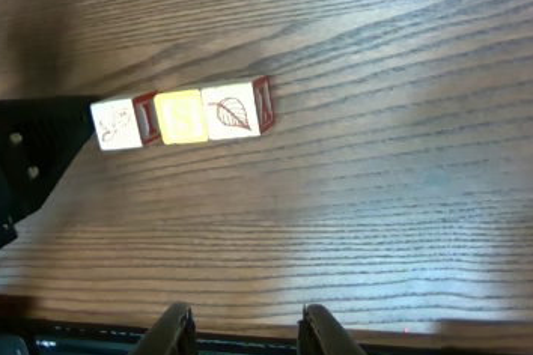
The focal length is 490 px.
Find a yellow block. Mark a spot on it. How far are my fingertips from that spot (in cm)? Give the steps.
Where the fingertips would meet: pixel (243, 330), depth ≈ 9.5 cm
Yellow block: pixel (182, 124), depth ≈ 27.9 cm
Ahead = object depth − fingertip depth = 27.9 − 9.5 = 18.4 cm
Right of the fingertips ≈ -3.5 cm
Down from the fingertips ≈ -5.0 cm
Straight-line distance = √(ahead² + right² + down²) = √(18.4² + (-3.5)² + (-5.0)²) = 19.4 cm
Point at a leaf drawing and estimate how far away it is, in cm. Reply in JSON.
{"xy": [229, 109], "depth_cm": 26.6}
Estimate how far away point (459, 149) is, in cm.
26.0
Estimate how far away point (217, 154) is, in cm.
31.2
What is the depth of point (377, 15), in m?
0.256
